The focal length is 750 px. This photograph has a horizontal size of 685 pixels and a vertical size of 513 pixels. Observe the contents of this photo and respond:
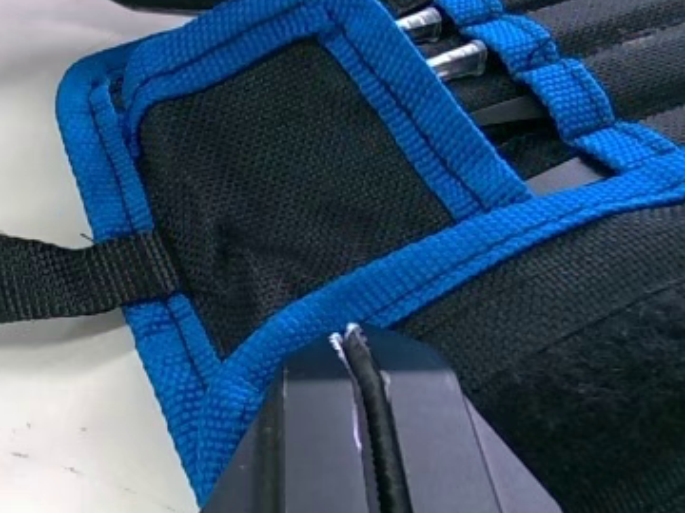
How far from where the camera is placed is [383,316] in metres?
0.112

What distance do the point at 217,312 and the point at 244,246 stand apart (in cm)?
1.3

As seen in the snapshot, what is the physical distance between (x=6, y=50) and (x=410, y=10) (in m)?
0.105

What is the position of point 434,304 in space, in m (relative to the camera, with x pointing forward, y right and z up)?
(0.112, 0.013, -0.007)

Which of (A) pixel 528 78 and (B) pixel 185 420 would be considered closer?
(B) pixel 185 420

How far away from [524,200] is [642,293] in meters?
0.026

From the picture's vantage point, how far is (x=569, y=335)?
0.347 ft

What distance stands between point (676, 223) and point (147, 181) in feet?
0.300

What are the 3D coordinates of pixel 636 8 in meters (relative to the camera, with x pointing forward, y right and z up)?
(0.169, 0.063, 0.053)

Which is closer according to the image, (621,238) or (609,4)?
(621,238)

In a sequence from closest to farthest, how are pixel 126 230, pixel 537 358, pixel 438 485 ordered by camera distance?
pixel 438 485 < pixel 537 358 < pixel 126 230

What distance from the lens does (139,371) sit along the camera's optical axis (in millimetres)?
130

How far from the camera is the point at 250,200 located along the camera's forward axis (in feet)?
0.446

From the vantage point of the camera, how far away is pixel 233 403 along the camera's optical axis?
109 millimetres

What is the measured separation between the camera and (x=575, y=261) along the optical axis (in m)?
0.115

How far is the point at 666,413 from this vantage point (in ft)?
0.328

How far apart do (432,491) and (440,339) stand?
0.045m

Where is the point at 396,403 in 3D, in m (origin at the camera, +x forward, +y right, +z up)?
(0.074, 0.005, -0.015)

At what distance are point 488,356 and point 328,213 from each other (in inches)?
1.66

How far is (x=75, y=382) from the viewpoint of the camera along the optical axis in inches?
5.09

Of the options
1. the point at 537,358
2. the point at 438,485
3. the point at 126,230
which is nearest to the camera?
the point at 438,485

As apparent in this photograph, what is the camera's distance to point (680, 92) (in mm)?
151
